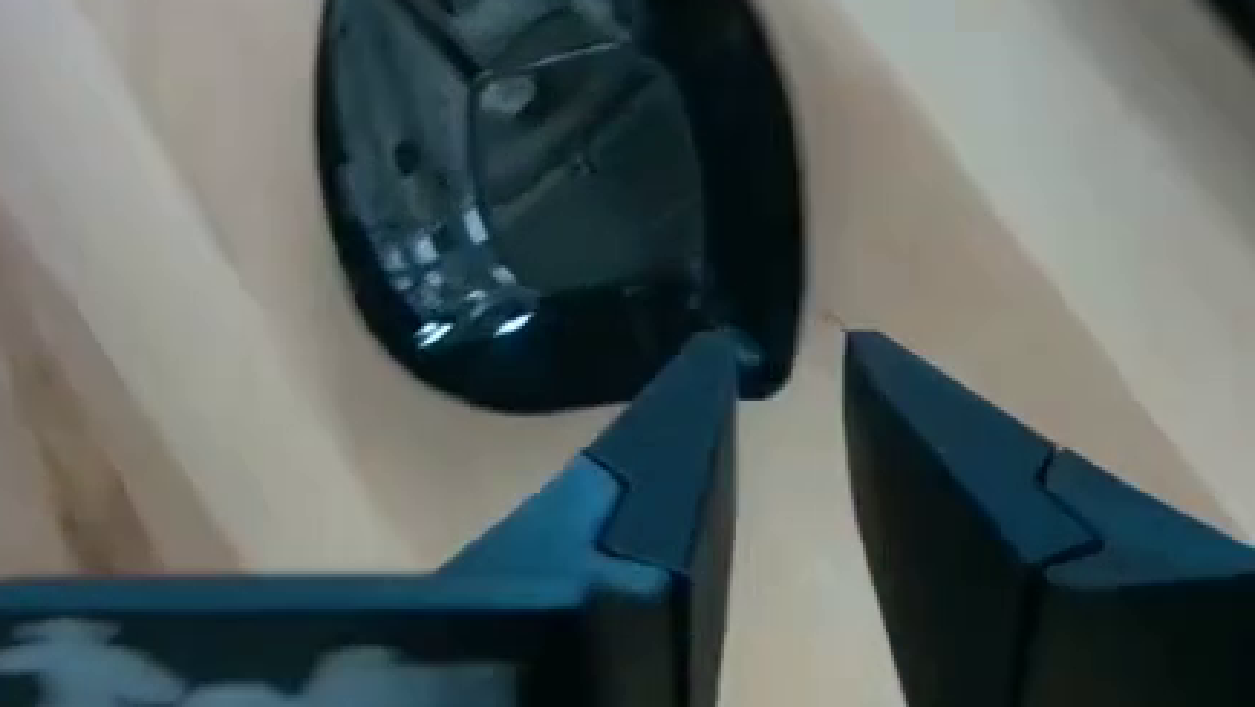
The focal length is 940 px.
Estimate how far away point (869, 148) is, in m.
0.177
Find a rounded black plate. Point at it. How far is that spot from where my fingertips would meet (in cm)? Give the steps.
Where the fingertips would meet: pixel (811, 381), depth ≈ 10.9 cm
Rounded black plate: pixel (558, 151), depth ≈ 16.3 cm
Forward = object depth − fingertip depth = 16.3 − 10.9 = 5.4 cm
Right of the fingertips ≈ -3.8 cm
Down from the fingertips ≈ -3.1 cm
Straight-line distance = √(forward² + right² + down²) = √(5.4² + (-3.8)² + (-3.1)²) = 7.3 cm
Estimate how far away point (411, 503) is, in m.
0.184
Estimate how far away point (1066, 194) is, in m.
0.170
